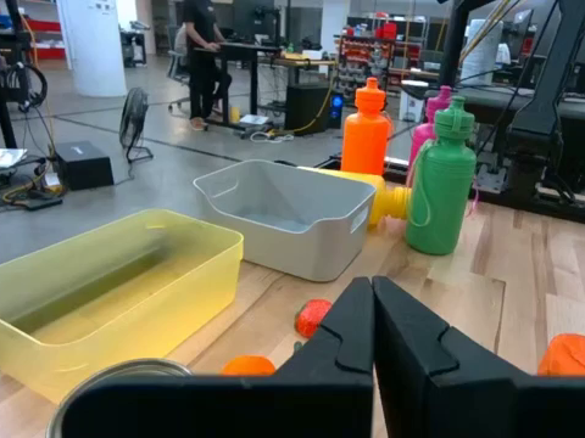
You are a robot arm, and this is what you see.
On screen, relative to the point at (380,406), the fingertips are higher.
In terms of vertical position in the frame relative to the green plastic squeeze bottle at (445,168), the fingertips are further down.
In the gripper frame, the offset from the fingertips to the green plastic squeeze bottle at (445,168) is 11.8 centimetres to the right, 4.3 centimetres down and 36.5 centimetres forward.
